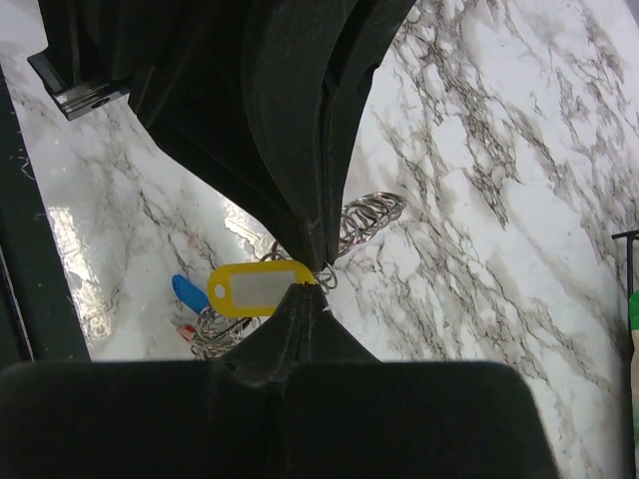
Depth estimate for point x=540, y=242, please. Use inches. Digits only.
15.7
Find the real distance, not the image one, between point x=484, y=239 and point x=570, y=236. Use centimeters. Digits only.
10.8
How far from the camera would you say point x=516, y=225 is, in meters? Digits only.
0.394
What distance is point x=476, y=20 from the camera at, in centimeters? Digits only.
43.4
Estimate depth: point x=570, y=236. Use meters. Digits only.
0.410
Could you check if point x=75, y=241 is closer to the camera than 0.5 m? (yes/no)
Yes
